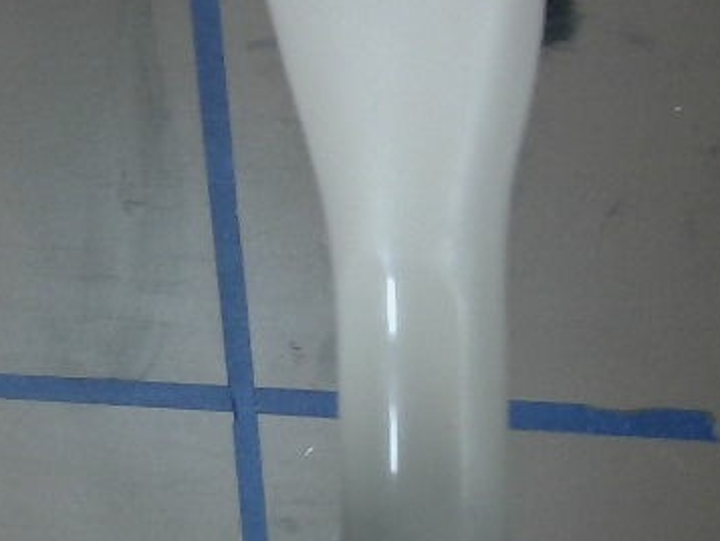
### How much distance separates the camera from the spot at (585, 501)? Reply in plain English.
The distance between the lens and the spot at (585, 501) is 0.300 m.

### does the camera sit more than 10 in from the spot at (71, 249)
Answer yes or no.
Yes

